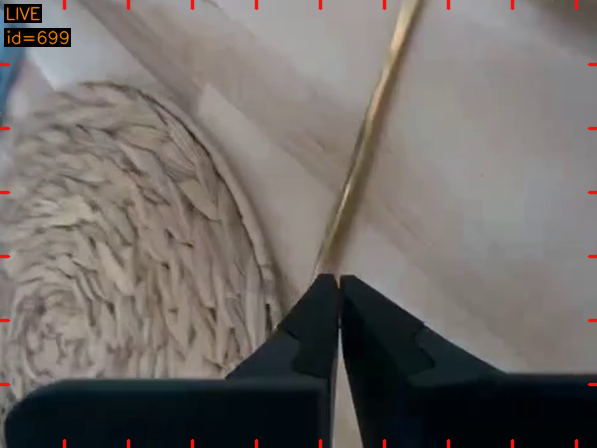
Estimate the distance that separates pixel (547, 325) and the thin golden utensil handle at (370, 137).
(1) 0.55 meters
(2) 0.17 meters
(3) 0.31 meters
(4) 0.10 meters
4
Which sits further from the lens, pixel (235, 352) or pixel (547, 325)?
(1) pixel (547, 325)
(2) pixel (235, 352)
2
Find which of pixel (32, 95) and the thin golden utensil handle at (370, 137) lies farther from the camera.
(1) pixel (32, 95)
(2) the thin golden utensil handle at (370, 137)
1
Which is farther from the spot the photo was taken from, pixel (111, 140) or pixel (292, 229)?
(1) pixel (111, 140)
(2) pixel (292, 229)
1
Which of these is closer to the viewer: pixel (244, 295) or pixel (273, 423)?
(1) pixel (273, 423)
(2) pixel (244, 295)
1
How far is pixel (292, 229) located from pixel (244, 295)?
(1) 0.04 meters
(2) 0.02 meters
1
